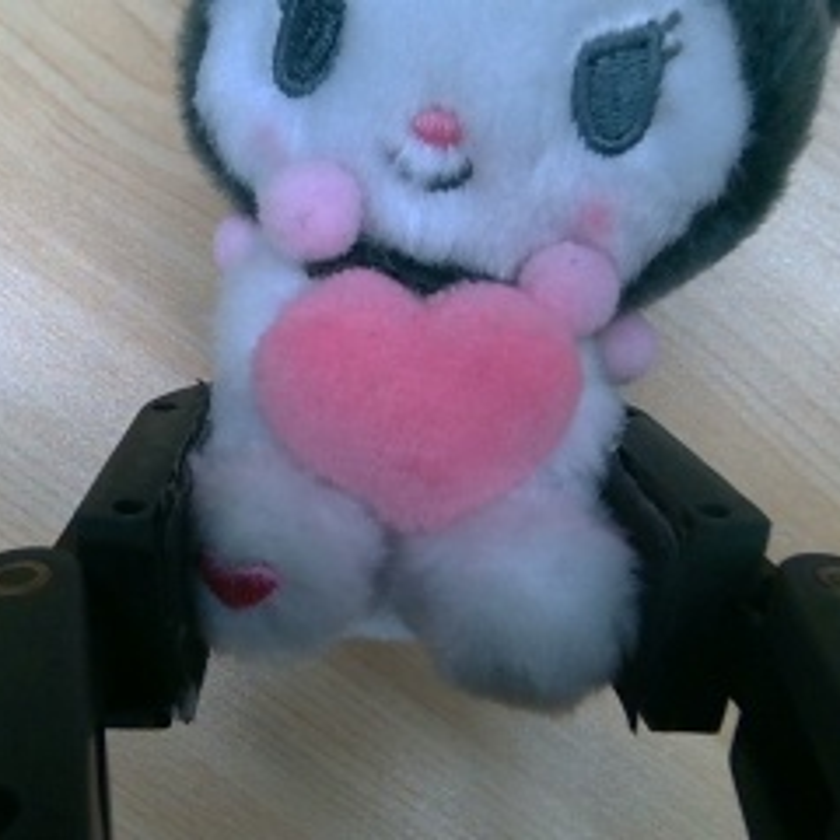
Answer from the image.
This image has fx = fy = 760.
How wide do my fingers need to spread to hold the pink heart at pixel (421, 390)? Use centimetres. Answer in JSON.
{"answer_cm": 2.5}
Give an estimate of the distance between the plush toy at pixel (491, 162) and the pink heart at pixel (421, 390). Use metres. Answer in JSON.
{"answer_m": 0.019}
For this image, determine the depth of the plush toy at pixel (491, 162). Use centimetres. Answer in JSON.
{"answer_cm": 6.2}
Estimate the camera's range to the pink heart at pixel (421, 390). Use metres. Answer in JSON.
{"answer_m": 0.063}
